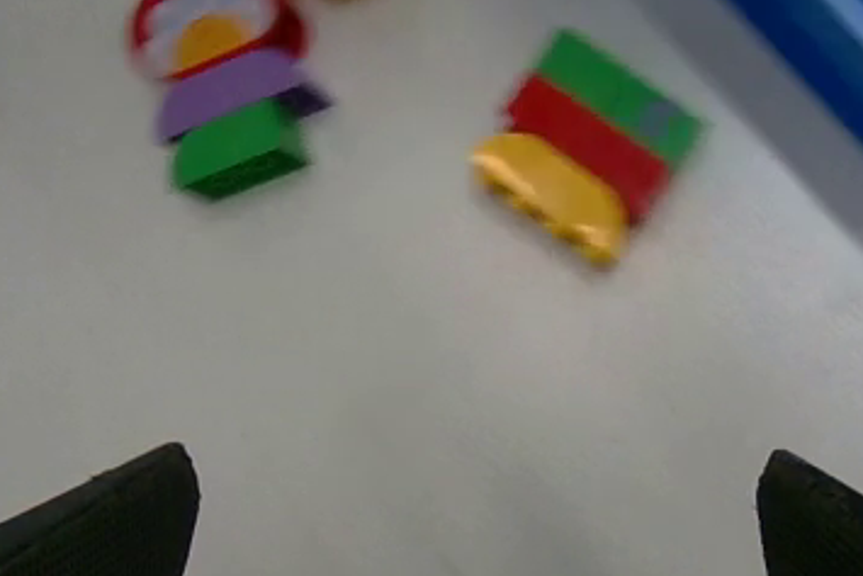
Question: After mirroring the image left-to-right, would the green block seen at x=251, y=144 sit to the left or right of the red block seen at x=543, y=113?
Answer: right

Question: After an up-down flip of the picture, where would the red block seen at x=543, y=113 sit relative to the green block seen at x=251, y=144: right or left?
Answer: right

